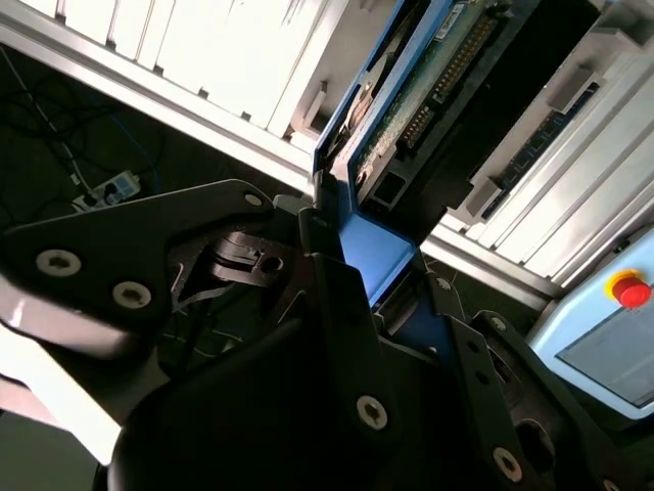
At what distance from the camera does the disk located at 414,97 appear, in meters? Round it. It's about 0.13 meters away.
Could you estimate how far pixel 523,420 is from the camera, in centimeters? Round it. It's roughly 10 centimeters from the lens.
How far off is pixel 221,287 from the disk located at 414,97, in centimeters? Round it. The distance is about 8 centimeters.
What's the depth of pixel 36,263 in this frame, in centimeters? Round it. Estimated at 6 centimeters.
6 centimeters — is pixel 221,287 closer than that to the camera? no
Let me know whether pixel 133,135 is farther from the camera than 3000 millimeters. no
